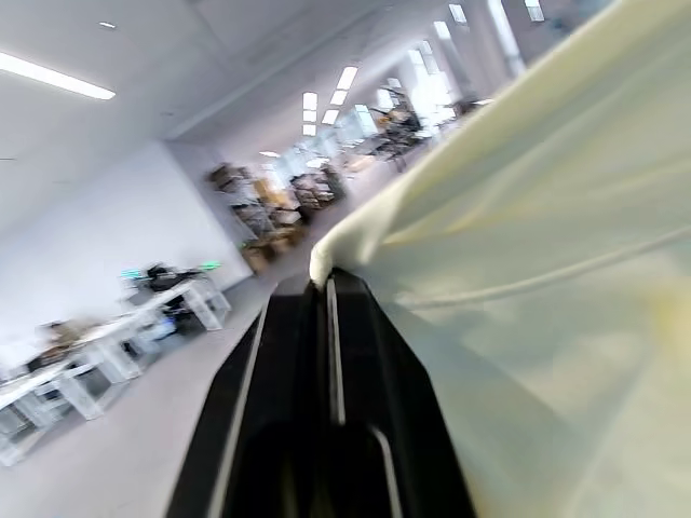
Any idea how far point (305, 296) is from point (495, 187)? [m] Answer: 0.059
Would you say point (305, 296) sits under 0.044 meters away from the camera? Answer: no
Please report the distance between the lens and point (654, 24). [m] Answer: 0.079
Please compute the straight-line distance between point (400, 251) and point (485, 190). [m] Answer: 0.028
